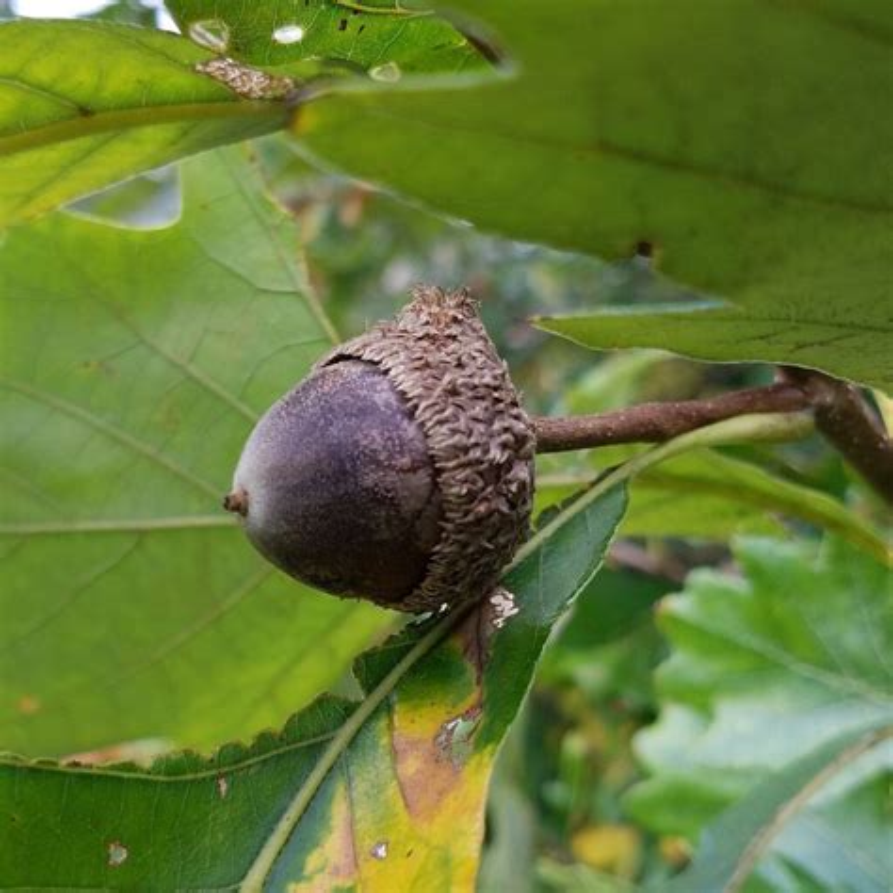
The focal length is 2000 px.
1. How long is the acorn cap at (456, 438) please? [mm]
about 22 mm
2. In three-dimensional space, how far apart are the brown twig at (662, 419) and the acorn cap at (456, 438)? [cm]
about 1.8 cm
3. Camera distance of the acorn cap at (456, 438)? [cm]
about 14.0 cm
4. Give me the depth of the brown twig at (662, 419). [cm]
about 14.9 cm
